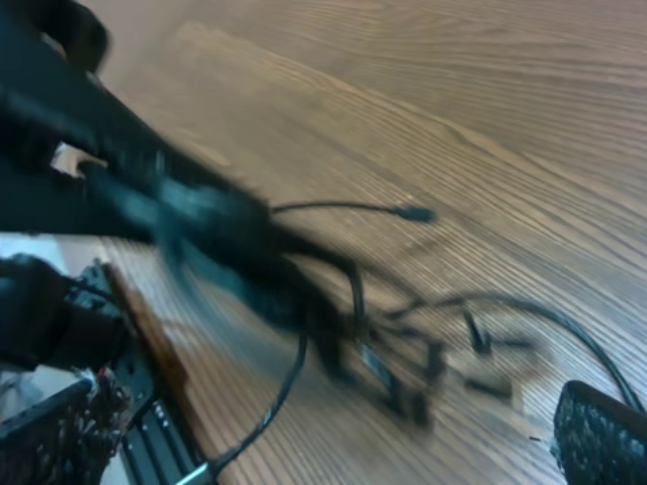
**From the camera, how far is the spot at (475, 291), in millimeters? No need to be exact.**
321 mm.

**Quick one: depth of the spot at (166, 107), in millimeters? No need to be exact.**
722 mm.

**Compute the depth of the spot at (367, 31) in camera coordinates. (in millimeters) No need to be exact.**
546 mm.

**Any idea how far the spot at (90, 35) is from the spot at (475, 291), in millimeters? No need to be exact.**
279 mm.

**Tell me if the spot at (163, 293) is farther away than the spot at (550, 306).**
Yep.

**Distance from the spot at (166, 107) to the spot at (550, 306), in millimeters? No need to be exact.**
651 mm.

